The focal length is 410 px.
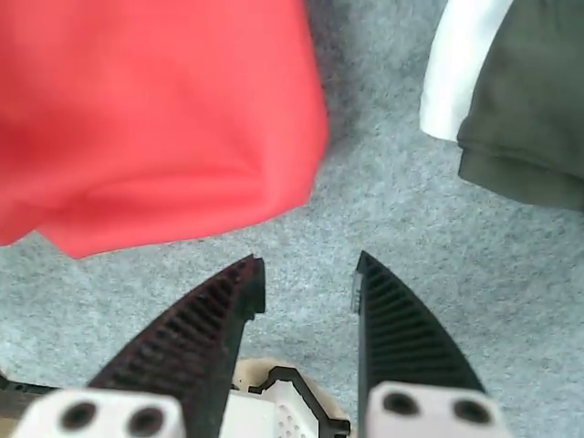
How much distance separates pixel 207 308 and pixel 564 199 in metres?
0.122

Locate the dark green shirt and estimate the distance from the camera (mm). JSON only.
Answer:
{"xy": [539, 99], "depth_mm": 120}

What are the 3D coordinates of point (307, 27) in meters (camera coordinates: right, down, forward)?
(0.007, -0.062, 0.138)

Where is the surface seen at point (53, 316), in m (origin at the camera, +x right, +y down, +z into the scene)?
(-0.135, 0.059, 0.242)

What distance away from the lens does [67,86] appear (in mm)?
164

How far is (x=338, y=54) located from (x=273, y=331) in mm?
152

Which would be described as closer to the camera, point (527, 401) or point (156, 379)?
point (156, 379)

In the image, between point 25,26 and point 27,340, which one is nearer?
point 25,26

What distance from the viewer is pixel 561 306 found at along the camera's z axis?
20.9cm

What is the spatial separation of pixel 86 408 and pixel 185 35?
12.4cm

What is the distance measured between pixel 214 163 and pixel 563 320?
0.635ft

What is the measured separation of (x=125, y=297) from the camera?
228 millimetres

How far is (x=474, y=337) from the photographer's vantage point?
226mm

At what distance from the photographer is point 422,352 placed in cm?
9.0

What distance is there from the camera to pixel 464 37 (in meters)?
0.132

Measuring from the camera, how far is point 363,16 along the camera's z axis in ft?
0.477

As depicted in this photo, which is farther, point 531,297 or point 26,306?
point 26,306

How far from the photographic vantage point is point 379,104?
16.1cm
